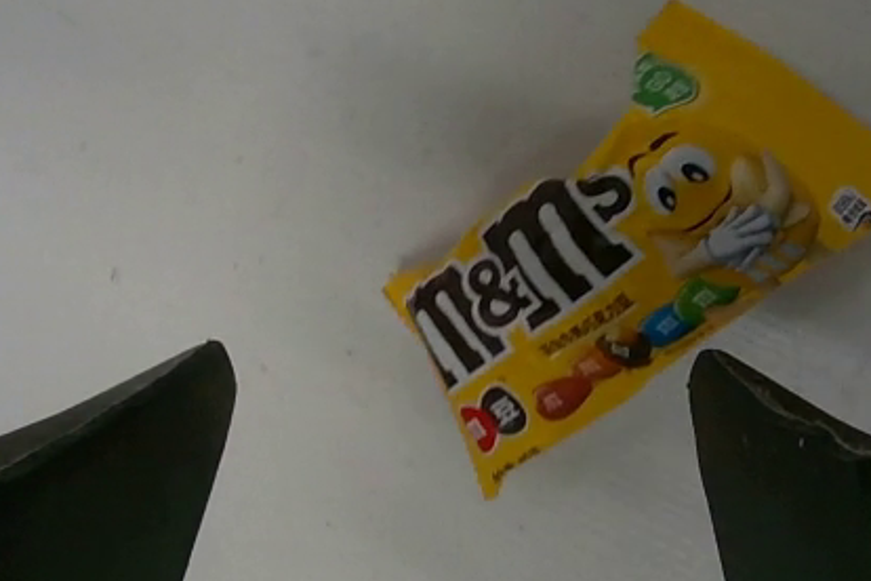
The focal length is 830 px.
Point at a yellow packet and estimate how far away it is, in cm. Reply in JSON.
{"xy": [731, 179], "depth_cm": 15.2}
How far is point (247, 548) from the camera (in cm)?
30.1
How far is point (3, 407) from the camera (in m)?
0.347
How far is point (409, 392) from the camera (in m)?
0.241
